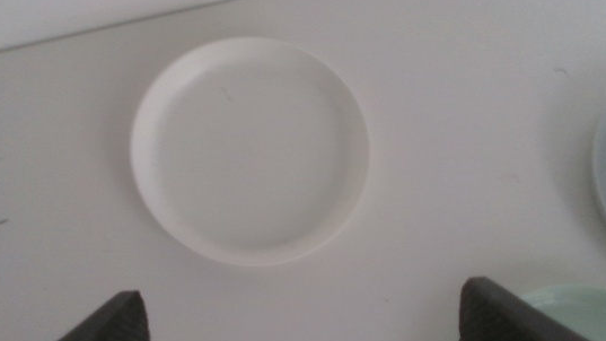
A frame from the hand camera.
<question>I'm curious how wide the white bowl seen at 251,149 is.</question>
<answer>about 19.4cm</answer>
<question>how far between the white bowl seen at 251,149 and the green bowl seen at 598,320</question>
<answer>about 29.1cm</answer>
